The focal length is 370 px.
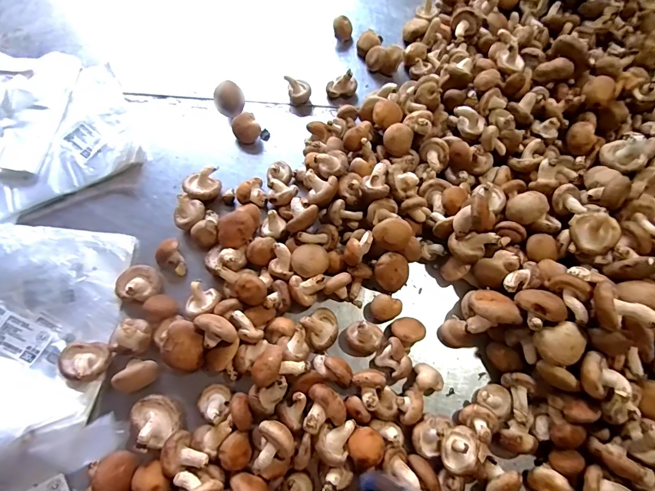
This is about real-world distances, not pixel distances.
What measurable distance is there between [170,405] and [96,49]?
23.10 inches

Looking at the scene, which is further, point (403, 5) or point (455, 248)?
point (403, 5)

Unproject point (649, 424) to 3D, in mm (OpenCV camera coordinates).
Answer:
(323, 179, 357)

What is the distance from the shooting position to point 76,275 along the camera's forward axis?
1.545ft

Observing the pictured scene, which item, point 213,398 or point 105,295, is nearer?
point 213,398

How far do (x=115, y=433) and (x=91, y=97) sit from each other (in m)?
0.48

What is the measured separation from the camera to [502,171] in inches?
20.44

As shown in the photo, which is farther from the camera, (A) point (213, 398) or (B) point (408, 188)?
(B) point (408, 188)

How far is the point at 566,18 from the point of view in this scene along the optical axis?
2.066 feet

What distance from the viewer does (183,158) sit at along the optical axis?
0.56m

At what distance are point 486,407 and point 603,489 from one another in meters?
0.13

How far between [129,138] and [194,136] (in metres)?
0.09

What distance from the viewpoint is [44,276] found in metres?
0.46

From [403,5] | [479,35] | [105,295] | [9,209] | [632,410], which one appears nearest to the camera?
[632,410]

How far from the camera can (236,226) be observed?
0.47 meters

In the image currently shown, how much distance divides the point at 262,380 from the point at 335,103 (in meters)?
0.45

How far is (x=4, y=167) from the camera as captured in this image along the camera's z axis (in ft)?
1.74

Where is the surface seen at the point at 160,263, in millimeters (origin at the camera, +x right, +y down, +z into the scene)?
(-216, 24, 485)

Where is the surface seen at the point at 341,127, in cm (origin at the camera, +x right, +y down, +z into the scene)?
(2.2, -18.0, 55.6)

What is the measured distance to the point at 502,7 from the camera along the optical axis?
63.8 cm

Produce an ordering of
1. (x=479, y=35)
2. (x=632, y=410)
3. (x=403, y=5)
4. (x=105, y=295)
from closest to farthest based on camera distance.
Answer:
1. (x=632, y=410)
2. (x=105, y=295)
3. (x=479, y=35)
4. (x=403, y=5)

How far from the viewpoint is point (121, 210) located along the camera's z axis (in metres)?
0.53

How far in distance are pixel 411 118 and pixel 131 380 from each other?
49.0 centimetres
